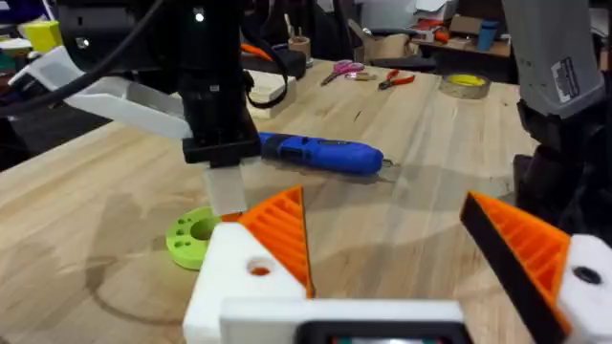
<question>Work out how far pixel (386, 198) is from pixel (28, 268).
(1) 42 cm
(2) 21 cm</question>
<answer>1</answer>
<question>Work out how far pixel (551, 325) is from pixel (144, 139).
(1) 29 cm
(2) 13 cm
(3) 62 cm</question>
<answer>3</answer>
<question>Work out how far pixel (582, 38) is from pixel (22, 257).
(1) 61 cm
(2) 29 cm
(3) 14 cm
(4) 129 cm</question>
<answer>1</answer>
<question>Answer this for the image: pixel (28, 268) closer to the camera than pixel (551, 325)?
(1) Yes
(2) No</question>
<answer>2</answer>
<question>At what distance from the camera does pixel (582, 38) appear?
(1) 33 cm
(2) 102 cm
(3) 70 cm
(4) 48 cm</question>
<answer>1</answer>
